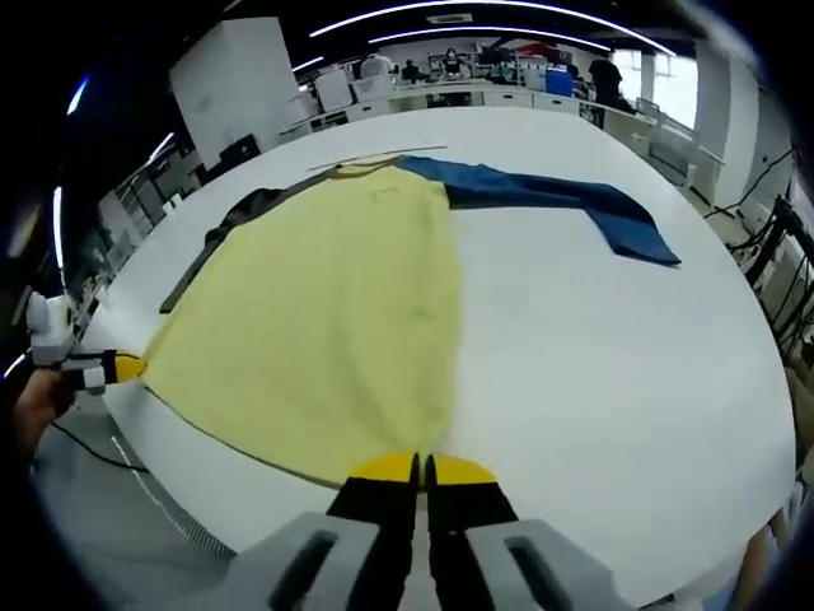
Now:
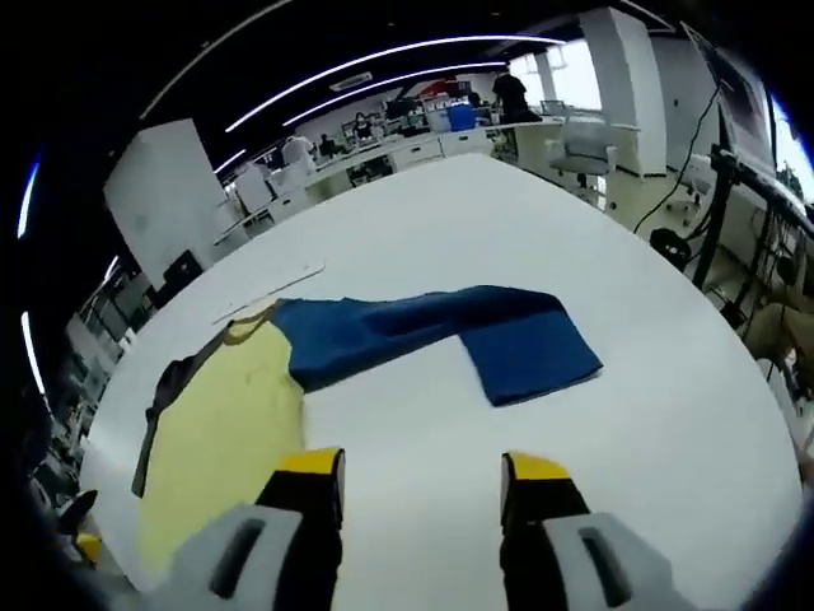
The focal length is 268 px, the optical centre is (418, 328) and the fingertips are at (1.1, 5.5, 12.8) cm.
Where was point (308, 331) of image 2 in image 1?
[447, 174]
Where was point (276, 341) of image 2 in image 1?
[408, 176]
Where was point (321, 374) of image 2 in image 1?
[467, 198]
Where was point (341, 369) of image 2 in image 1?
[486, 200]
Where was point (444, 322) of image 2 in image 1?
[577, 198]
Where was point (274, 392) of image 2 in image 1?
[413, 203]
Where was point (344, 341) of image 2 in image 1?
[490, 184]
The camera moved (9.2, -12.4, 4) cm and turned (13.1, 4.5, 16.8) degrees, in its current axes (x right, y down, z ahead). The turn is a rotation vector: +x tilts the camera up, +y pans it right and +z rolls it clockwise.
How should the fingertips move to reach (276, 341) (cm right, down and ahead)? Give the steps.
In image 1: (408, 176)
Lens distortion: too large to triangulate
Estimated depth ≈ 30.1 cm
Right of the camera ≈ -17.7 cm
Down from the camera ≈ 1.7 cm
Offset = (right, down, depth) - fingertips = (-17.7, 1.7, 30.1) - (1.1, 5.5, 12.8) = (-18.8, -3.8, 17.3) cm
Between the fingers? no
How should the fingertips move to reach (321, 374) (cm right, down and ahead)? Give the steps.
In image 1: (467, 198)
Lens distortion: too large to triangulate
Estimated depth ≈ 23.2 cm
Right of the camera ≈ -9.0 cm
Down from the camera ≈ 4.3 cm
Offset = (right, down, depth) - fingertips = (-9.0, 4.3, 23.2) - (1.1, 5.5, 12.8) = (-10.1, -1.2, 10.4) cm
Between the fingers? no
